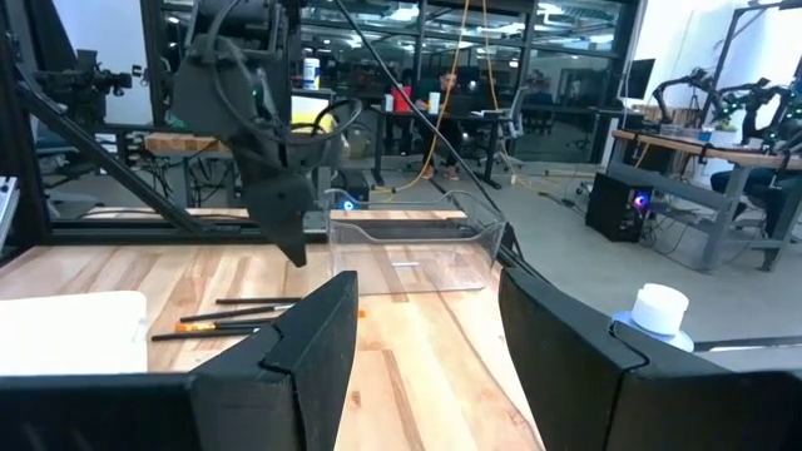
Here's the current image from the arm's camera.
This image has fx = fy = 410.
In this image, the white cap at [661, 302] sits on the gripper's right.
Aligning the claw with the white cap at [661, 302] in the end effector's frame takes 0.152 m to the right and 0.080 m down.
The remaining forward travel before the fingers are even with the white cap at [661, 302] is 0.123 m.
